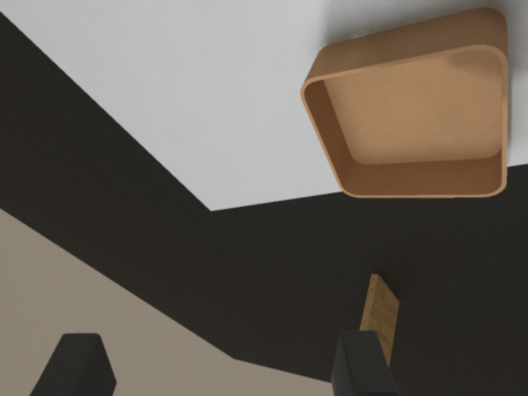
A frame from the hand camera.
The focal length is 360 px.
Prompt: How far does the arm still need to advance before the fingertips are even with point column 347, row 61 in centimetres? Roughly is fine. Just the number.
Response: 26

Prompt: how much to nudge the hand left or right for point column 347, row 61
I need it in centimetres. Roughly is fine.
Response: 9 right

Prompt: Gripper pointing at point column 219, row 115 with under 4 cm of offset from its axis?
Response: nope

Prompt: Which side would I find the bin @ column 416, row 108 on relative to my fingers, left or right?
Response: right

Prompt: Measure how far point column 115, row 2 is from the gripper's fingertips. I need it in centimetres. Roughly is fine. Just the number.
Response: 43

